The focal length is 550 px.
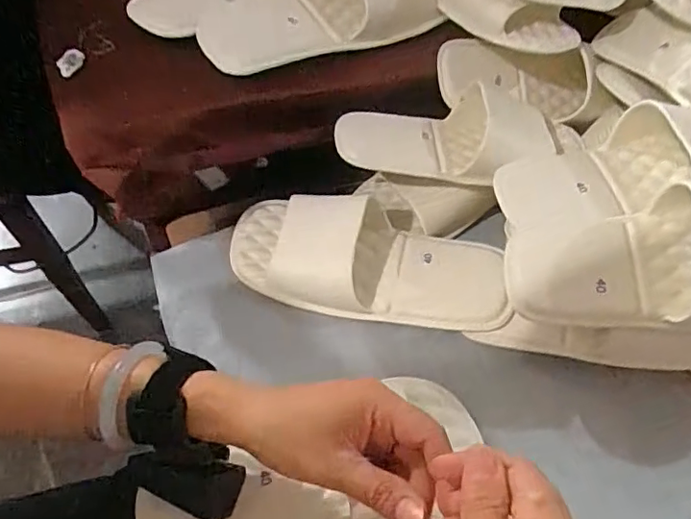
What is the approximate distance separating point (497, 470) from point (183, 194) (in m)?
0.41

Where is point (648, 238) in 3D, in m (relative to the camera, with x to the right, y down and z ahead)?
(0.219, -0.015, 0.386)

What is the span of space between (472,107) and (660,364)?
268 millimetres

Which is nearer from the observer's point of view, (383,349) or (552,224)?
(552,224)

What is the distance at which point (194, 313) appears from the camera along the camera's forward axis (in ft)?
1.54

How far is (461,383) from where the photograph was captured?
1.436 ft

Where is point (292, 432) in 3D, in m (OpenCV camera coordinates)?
(-0.027, 0.089, 0.283)

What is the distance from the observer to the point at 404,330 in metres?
0.45

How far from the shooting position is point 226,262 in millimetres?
484

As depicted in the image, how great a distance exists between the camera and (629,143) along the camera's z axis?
45.1cm

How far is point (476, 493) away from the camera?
228mm

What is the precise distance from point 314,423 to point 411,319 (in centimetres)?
18.7

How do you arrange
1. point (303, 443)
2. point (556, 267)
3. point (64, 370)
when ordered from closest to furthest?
point (303, 443)
point (64, 370)
point (556, 267)

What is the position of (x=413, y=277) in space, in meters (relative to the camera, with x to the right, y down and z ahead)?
(0.058, 0.015, 0.462)

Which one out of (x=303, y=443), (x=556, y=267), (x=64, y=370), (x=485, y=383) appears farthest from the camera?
(x=485, y=383)

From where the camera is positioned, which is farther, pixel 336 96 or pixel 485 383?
pixel 336 96

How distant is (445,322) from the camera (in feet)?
1.47

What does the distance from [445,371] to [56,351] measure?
27.9 centimetres

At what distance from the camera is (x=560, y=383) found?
0.43 metres

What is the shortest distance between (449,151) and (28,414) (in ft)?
1.22

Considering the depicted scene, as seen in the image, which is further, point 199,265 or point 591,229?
point 199,265

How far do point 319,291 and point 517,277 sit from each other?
0.535ft

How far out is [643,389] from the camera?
1.398ft
